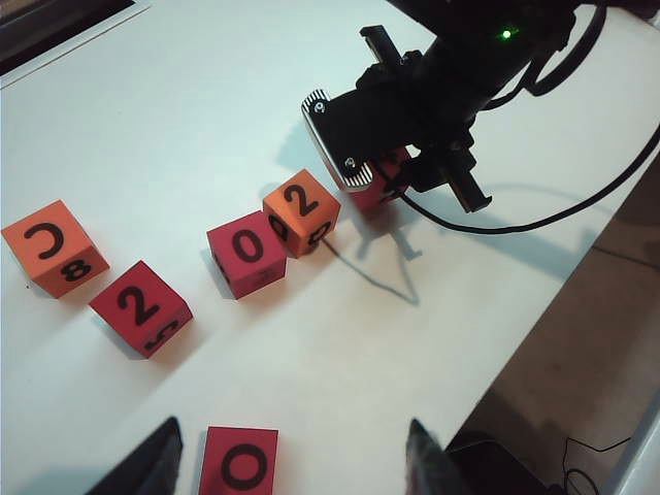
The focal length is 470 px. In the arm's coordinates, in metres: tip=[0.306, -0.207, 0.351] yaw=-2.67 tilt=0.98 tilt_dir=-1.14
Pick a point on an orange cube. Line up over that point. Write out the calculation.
Orange cube: at (60, 258)
Going straight down, the gripper lands at: (294, 475)
Gap right in the image ~ -0.192 m
Gap up in the image ~ 0.146 m
Image right, in the arm's axes = (cos(yaw), sin(yaw)) = (cos(-2.67), sin(-2.67)) = (-0.891, -0.454)
Image up, in the arm's axes = (-sin(yaw), cos(yaw)) = (0.454, -0.891)
Move = gap right * image right + gap up * image up = -0.192 * (-0.891, -0.454) + 0.146 * (0.454, -0.891) = (0.237, -0.043) m
Goal = tip + move = (0.306, -0.207) + (0.237, -0.043) = (0.543, -0.250) m
Distance to move = sqrt(0.237**2 + (-0.043)**2) = 0.241 m
Lined up to begin with (within 0.02 m)? 0.241 >= 0.02, so no
